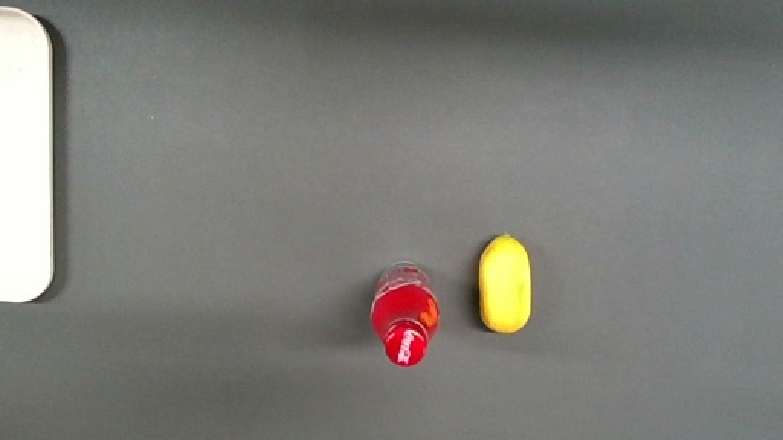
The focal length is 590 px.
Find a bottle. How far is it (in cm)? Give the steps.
Position in the image: (405, 313)
Opposite edges: (371, 314), (438, 314)
Apparent size = 438 − 371 = 67 px
Real size ≈ 4.9 cm
Depth = focal length × real size ÷ apparent size = 590 × 4.9 ÷ 67 = 43.1 cm
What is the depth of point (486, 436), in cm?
58.0
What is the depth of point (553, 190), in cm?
54.5
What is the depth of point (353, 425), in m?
0.579
